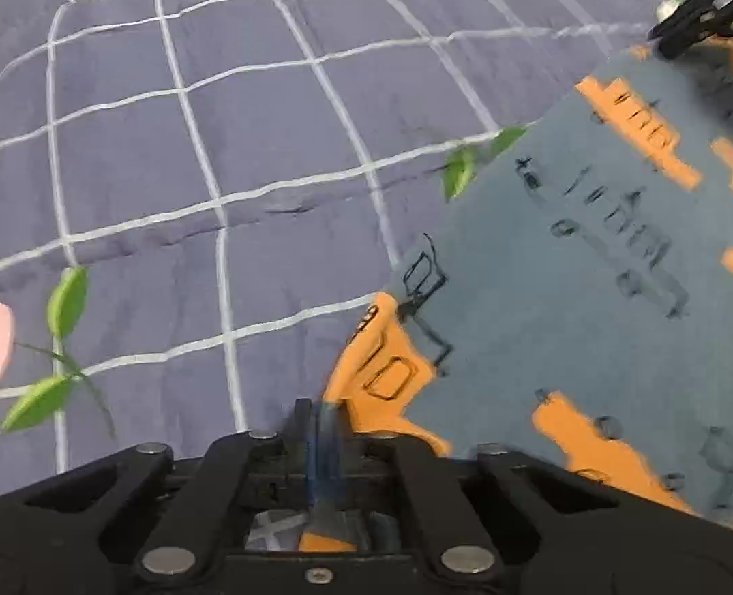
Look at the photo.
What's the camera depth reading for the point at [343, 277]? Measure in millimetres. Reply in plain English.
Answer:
Looking through the camera, the point at [343, 277] is about 196 mm away.
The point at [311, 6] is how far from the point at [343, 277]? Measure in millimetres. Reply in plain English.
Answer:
Taking depth into account, the point at [343, 277] and the point at [311, 6] are 177 mm apart.
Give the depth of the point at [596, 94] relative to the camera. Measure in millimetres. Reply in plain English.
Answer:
From the lens, the point at [596, 94] is about 260 mm away.
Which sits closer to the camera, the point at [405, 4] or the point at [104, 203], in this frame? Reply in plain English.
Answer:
Between the point at [405, 4] and the point at [104, 203], the one that comes first in depth is the point at [104, 203].
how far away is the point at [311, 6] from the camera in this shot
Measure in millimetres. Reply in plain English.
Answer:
From the viewpoint of this photo, the point at [311, 6] is 263 mm away.
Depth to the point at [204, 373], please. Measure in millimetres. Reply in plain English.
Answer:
The camera is separated from the point at [204, 373] by 172 mm.
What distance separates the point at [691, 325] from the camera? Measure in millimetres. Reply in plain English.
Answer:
Looking through the camera, the point at [691, 325] is about 204 mm away.
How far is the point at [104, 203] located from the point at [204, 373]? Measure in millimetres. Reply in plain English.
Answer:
The Euclidean distance from the point at [104, 203] to the point at [204, 373] measures 91 mm.
